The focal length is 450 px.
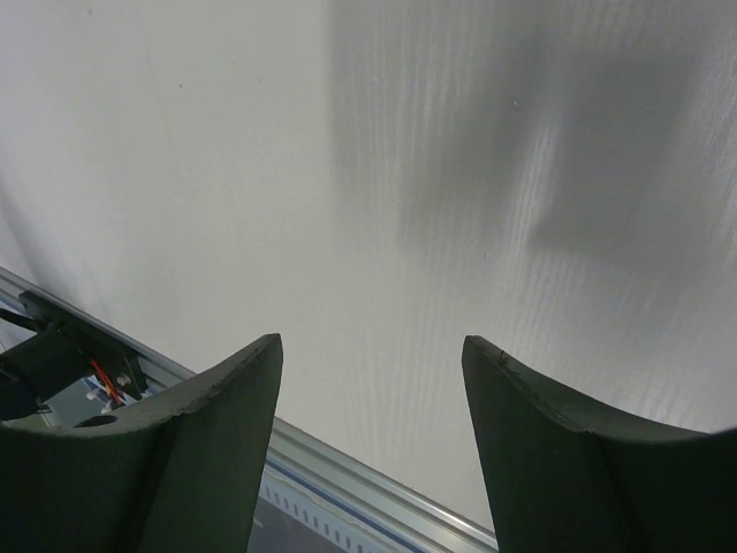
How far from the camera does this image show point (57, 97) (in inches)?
11.31

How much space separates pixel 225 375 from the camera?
0.330 feet

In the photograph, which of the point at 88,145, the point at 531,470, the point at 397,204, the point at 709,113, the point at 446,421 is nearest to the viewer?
the point at 531,470

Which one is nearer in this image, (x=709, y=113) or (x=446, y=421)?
(x=709, y=113)

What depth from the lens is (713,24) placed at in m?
0.114

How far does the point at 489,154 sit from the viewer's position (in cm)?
16.0

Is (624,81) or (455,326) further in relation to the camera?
(455,326)

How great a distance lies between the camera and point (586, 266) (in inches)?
6.35

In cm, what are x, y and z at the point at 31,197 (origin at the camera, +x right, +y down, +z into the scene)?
(-29.4, -7.0, 38.2)

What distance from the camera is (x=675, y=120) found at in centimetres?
12.7

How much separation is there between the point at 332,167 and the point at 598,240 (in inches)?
4.40

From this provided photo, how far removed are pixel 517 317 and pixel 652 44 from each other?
10.5cm

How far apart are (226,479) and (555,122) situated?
13.8 cm

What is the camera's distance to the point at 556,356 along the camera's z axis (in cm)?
18.6

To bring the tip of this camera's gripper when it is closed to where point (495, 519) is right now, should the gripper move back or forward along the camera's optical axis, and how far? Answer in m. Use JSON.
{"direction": "back", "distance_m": 0.041}

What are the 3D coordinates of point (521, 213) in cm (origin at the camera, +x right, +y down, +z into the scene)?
(5.4, -2.4, 16.4)

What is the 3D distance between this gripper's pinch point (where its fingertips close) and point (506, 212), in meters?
0.068

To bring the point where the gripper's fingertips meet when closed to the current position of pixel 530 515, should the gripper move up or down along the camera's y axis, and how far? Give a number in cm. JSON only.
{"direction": "down", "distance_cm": 2.8}

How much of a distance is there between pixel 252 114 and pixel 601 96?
14.7 cm

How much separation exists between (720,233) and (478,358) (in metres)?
0.084

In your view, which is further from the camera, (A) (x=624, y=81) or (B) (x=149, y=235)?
(B) (x=149, y=235)

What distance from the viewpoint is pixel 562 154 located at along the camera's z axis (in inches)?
5.80

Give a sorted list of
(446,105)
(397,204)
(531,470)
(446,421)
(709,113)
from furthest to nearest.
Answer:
(446,421) > (397,204) > (446,105) > (709,113) > (531,470)

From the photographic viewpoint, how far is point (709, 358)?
0.154 meters

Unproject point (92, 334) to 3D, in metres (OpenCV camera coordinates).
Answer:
(-0.279, 0.055, 0.443)

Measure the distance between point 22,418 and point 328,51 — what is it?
1.499 feet

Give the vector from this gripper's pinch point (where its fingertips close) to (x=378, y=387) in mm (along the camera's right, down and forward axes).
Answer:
(4, 45, 110)
